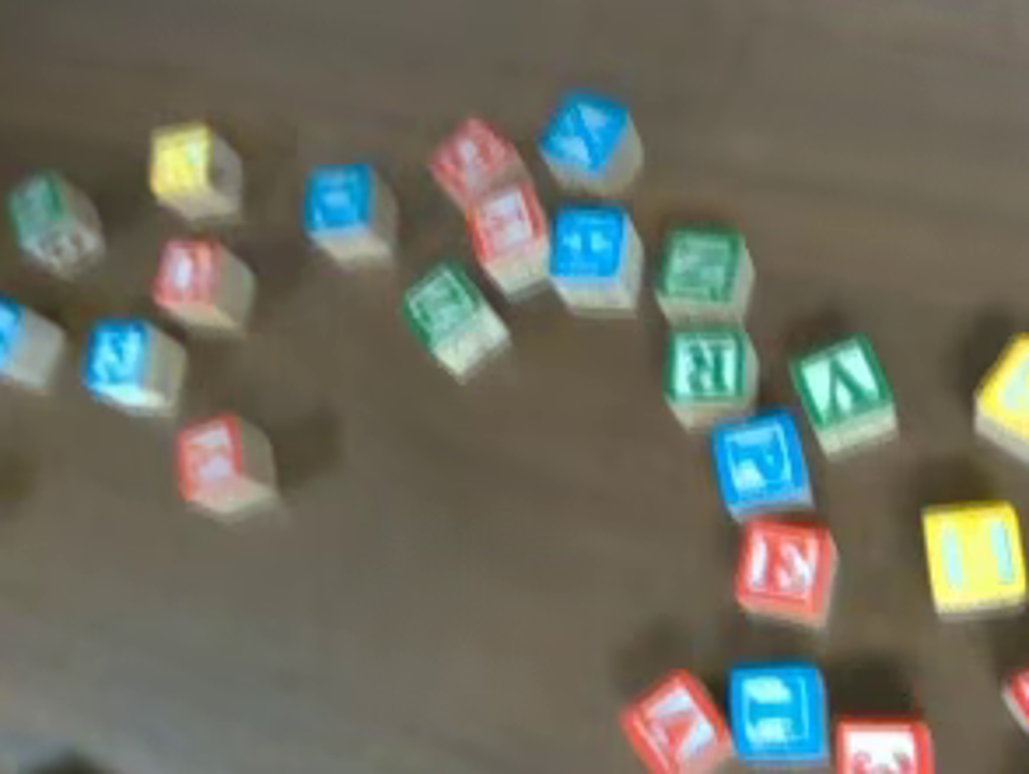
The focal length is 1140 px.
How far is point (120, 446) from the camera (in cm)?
54.9
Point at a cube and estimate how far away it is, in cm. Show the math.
Pixel: (978, 569)
Edge pixels: (969, 507), (982, 611)
Size in the image = √((982 - 969)² + (611 - 507)²) = 105 px
Real size ≈ 3.6 cm
Distance from the camera = focal length · real size / size in the image = 1140 · 3.6 / 105 = 39.1 cm
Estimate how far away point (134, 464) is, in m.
0.54
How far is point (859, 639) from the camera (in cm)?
42.2
